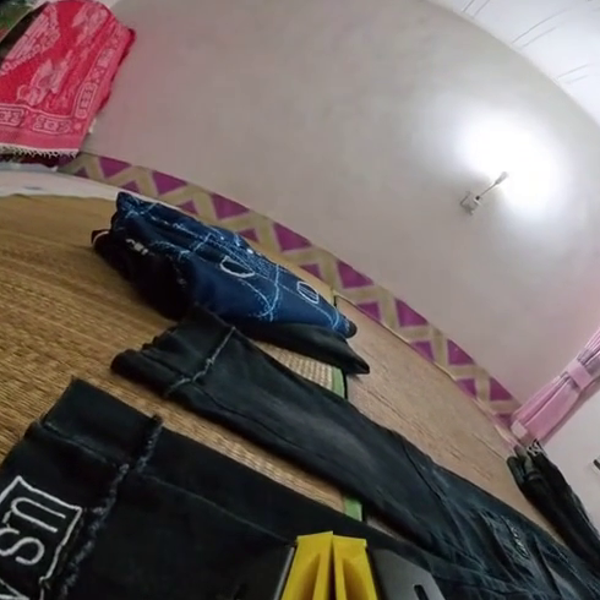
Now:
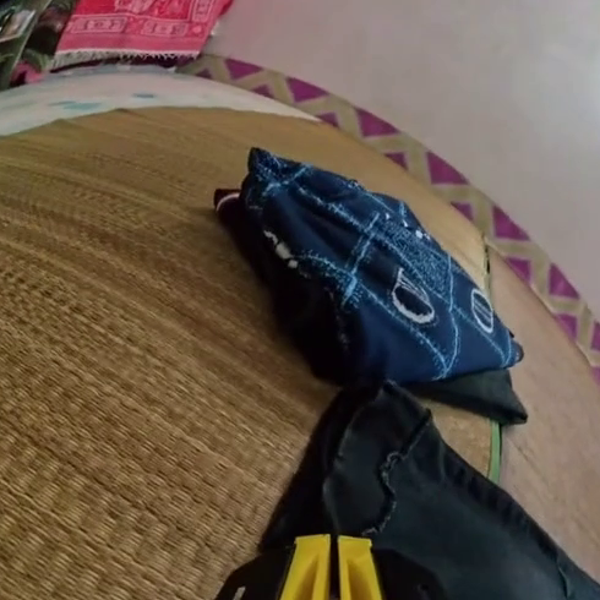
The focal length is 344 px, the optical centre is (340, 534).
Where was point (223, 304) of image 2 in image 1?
[96, 284]
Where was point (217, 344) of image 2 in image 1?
[91, 298]
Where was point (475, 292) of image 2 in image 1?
[301, 282]
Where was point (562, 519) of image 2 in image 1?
[431, 445]
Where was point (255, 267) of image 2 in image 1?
[121, 272]
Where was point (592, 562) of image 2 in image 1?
[479, 483]
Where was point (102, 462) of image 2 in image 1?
[3, 330]
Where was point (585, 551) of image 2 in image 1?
[468, 474]
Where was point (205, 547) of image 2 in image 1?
[66, 367]
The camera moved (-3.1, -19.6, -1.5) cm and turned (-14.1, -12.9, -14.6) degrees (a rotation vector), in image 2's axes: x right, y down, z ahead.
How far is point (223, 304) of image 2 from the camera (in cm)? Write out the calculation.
Match in image 1: (96, 284)
Lens distortion: too large to triangulate
Estimated depth ≈ 23.8 cm
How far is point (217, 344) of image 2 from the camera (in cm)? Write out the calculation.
Match in image 1: (91, 298)
Lens distortion: too large to triangulate
Estimated depth ≈ 22.4 cm
